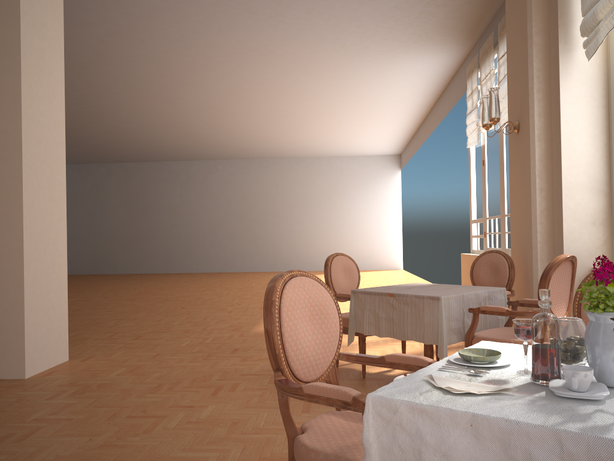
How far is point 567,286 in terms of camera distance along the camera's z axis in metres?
3.20

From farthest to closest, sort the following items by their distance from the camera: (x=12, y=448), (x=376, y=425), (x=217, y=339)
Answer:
(x=217, y=339), (x=12, y=448), (x=376, y=425)

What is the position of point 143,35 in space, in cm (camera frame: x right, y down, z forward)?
(-232, -286, 754)

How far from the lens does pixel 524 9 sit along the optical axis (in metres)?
4.22

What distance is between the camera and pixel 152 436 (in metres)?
2.86

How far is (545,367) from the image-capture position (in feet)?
4.09

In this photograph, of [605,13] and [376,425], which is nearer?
[376,425]

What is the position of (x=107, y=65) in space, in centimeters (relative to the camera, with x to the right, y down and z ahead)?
(-330, -283, 876)

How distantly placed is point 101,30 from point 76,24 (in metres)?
0.33

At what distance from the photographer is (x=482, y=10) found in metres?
6.94

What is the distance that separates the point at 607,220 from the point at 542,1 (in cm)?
177

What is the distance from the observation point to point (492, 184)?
23.0ft

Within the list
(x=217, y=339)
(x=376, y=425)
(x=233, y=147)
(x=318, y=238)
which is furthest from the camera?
(x=318, y=238)

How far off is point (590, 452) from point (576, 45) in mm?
3813

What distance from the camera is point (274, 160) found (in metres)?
18.8

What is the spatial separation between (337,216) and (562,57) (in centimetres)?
1471

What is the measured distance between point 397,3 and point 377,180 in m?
12.0

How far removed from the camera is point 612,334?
1202mm

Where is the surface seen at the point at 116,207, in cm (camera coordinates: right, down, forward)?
(-686, -104, 1916)

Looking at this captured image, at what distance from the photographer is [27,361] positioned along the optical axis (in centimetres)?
419

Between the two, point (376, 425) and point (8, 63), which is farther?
point (8, 63)

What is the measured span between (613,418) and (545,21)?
3922 millimetres

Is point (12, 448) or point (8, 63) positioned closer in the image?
point (12, 448)
